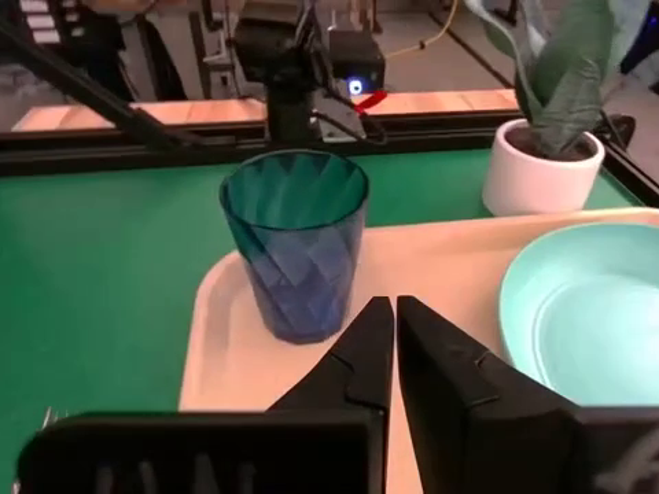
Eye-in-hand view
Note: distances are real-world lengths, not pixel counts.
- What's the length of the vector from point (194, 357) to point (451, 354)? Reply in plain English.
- Point (194, 357) and point (451, 354) are 0.254m apart.
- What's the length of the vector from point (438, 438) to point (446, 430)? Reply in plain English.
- Point (438, 438) and point (446, 430) are 0.005m apart.
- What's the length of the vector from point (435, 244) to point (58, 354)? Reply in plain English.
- Point (435, 244) and point (58, 354) are 0.303m apart.
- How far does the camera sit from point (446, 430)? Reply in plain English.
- Measured from the camera, point (446, 430) is 0.068m away.
